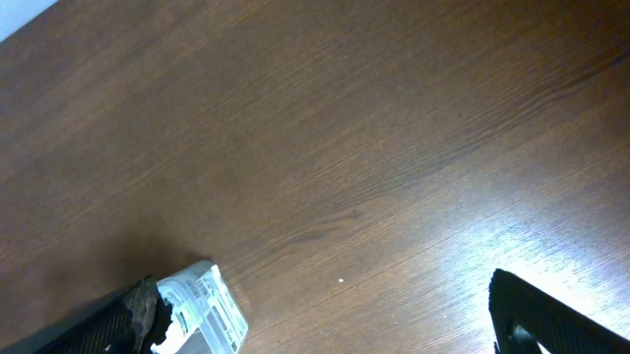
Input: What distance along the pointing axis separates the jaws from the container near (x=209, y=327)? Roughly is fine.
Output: 15 centimeters
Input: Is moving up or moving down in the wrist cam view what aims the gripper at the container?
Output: Down
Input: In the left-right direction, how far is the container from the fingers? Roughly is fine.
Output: 10 centimeters to the left
